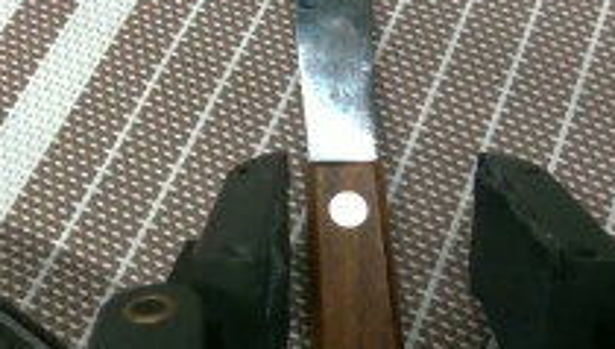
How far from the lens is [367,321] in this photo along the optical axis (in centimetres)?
8.7

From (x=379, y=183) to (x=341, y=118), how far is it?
0.038 ft

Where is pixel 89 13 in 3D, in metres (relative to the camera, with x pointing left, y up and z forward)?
(0.045, 0.033, 0.133)

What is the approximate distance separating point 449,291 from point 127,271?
0.057 meters

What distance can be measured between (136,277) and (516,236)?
0.068 m

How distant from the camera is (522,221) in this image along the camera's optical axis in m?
0.072

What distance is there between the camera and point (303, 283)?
0.315 ft

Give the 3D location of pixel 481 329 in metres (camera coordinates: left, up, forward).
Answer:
(-0.030, -0.026, 0.108)

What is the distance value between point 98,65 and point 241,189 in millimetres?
58

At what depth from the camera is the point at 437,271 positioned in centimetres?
11.1

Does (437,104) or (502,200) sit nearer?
(502,200)

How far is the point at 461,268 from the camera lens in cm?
11.1

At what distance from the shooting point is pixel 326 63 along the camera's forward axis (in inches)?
4.16

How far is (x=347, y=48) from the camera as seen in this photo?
0.108m

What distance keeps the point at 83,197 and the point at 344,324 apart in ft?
0.191

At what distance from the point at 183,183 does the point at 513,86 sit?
0.066m

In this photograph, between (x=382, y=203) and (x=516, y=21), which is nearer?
(x=382, y=203)

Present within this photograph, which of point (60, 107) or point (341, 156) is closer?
point (341, 156)

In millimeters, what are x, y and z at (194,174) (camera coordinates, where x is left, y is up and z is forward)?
(21, 0, 119)

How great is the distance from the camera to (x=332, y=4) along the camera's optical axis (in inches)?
4.39

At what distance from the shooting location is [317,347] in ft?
0.286
